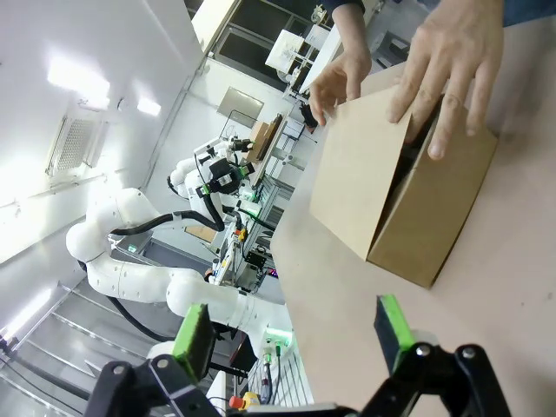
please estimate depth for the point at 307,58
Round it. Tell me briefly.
428 cm from the camera.

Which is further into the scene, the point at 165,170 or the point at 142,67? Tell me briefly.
The point at 165,170 is the farther one.

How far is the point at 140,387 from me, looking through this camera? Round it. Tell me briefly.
The point at 140,387 sits about 9 cm away.

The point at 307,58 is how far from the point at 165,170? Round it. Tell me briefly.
Close to 327 cm.

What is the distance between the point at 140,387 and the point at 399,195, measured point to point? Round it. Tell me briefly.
I'd say 26 cm.

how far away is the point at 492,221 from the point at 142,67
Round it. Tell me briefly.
It's about 385 cm.

